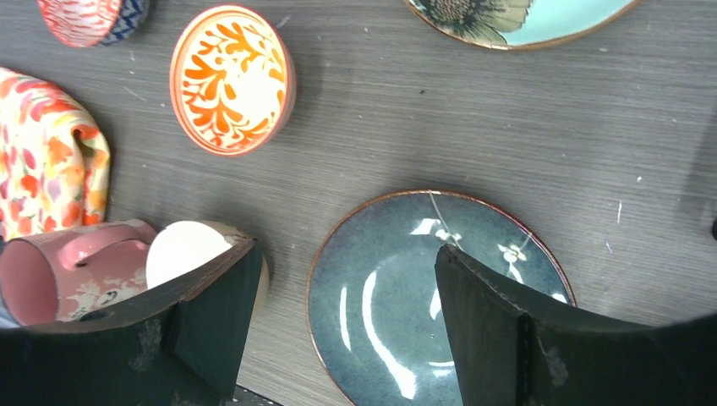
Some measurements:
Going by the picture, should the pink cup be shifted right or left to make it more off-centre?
left

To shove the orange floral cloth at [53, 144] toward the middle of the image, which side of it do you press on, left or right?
left

